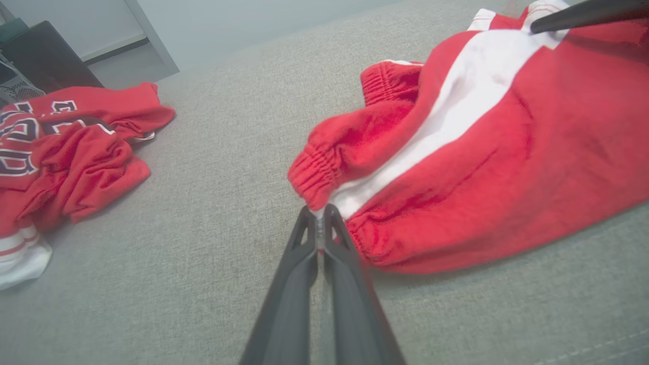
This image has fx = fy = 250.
In this photo, does the garment seen at (x=481, y=152) lie less than 7in from the point the shot was taken from? (yes/no) yes
Camera-to-point (x=288, y=103) range? Answer in inches. about 9.0in
